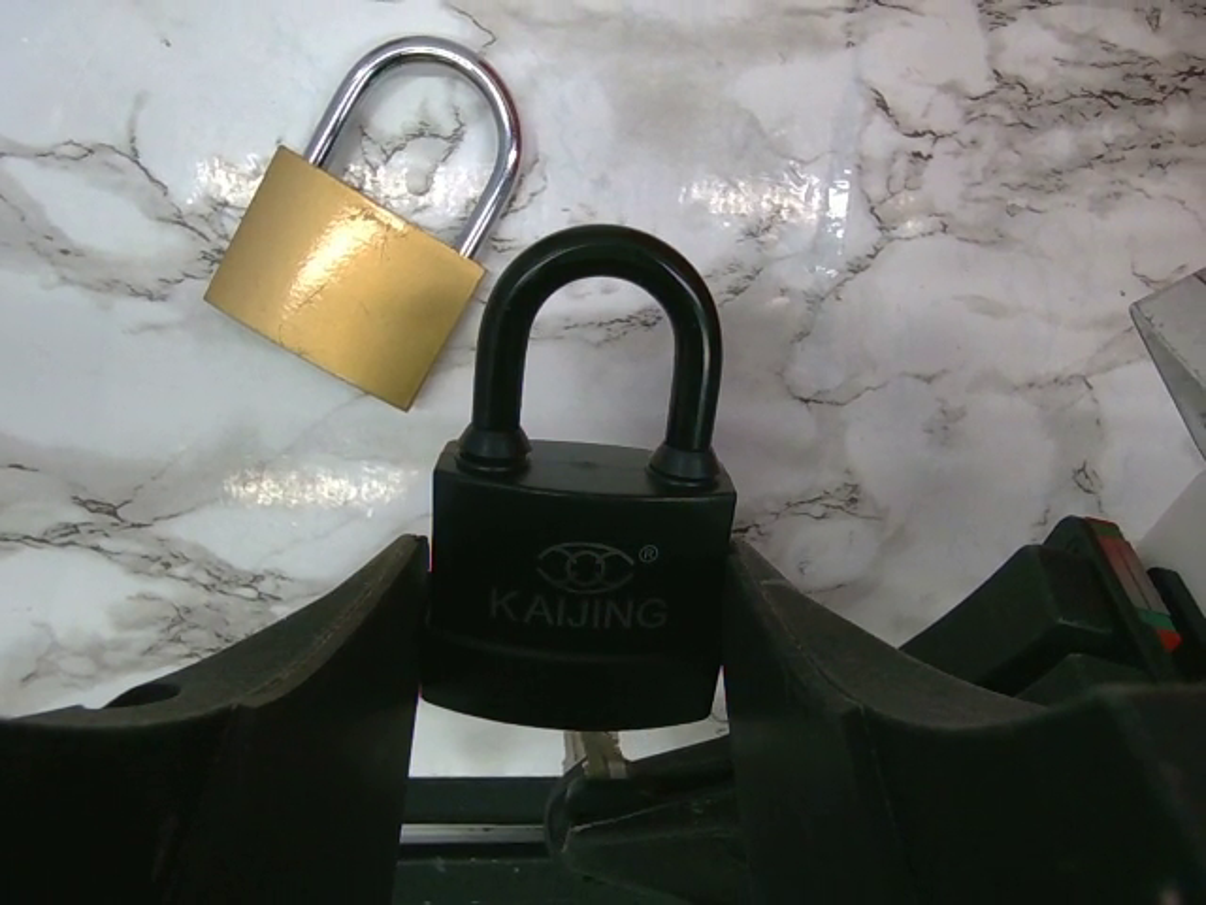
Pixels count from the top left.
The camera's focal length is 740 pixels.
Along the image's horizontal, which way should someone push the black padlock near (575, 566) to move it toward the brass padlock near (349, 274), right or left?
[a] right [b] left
[b] left
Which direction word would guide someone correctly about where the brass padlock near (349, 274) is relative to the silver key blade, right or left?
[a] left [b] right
[a] left
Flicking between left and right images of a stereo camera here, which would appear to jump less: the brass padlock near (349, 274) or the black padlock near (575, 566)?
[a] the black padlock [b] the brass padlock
[b] the brass padlock
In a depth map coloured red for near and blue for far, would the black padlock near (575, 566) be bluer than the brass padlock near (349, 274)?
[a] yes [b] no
[b] no
